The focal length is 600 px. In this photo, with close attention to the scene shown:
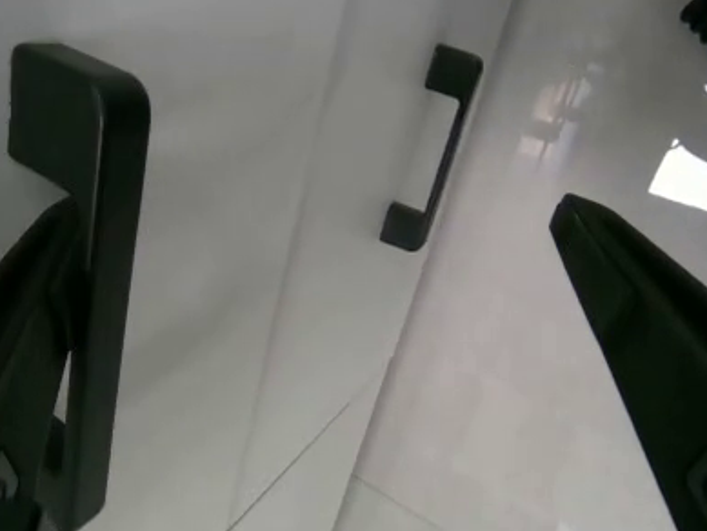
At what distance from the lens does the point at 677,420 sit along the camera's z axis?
9.5 cm

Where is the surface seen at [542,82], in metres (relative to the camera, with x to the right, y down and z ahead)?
(0.123, -0.120, 0.403)

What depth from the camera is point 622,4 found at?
377mm

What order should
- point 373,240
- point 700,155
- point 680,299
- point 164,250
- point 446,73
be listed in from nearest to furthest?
point 680,299 → point 164,250 → point 446,73 → point 373,240 → point 700,155

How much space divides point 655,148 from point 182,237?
1.105 ft

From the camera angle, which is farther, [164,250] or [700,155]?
[700,155]

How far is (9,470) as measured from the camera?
7.9cm

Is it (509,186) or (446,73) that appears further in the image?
(509,186)

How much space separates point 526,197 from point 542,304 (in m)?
0.083

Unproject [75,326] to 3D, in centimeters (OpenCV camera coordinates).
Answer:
(-5.2, 1.2, 10.7)

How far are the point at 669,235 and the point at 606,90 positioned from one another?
0.105 meters

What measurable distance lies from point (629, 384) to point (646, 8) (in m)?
0.341

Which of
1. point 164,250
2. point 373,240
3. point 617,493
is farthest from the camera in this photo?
point 617,493

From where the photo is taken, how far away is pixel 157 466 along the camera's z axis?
213mm

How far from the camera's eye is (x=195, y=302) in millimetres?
191

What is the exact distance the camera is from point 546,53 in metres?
0.398

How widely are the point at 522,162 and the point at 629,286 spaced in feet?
1.092

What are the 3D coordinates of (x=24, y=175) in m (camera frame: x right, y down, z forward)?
(-0.068, -0.019, 0.116)

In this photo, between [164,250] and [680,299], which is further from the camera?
[164,250]

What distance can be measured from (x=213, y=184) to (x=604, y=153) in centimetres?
31.4

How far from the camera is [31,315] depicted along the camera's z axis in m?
0.087

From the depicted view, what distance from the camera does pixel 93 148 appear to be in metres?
0.098

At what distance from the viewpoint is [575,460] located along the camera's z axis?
48.8 centimetres
